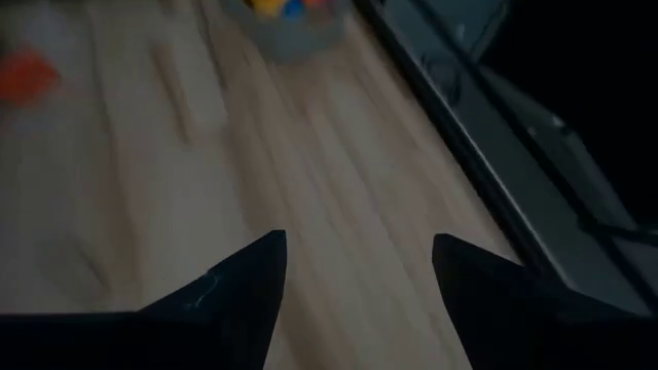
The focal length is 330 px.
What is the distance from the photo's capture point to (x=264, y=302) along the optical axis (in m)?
0.083

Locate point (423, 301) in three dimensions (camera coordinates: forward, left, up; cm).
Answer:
(34.7, -9.5, -12.0)

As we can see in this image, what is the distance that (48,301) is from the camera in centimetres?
30.7

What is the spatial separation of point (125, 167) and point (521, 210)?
0.464 meters

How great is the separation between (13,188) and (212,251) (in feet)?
0.731

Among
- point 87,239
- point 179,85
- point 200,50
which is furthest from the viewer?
point 200,50

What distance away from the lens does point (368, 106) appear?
17.93 inches

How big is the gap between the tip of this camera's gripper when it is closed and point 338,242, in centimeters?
26.0

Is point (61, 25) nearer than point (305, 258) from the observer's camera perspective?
No

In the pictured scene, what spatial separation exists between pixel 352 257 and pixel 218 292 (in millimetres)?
303

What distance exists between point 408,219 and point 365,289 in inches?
3.80

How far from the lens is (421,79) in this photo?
47.0cm

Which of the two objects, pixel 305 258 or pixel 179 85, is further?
pixel 179 85

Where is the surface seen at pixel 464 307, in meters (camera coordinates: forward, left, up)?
(0.087, -0.035, -0.032)

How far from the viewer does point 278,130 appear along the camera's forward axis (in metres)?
0.421

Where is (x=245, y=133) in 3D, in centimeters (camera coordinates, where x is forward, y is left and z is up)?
(41.3, 10.7, 6.6)

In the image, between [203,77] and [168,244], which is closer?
[168,244]

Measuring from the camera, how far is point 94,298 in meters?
0.312

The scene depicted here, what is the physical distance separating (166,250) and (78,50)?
1.036 ft

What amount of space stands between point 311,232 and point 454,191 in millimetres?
186

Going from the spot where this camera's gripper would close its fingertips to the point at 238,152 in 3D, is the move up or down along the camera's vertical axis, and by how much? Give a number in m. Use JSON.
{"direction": "up", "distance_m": 0.059}

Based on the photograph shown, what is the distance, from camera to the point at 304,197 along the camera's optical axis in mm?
384

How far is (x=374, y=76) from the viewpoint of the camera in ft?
1.580

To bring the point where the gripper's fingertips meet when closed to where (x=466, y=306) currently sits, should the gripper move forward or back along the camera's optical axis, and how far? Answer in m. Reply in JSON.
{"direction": "back", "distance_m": 0.023}

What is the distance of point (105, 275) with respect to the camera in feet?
1.056

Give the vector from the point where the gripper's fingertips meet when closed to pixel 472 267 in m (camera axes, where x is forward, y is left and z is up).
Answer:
(-0.028, -0.024, -0.001)

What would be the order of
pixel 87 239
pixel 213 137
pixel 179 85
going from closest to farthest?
pixel 87 239
pixel 213 137
pixel 179 85
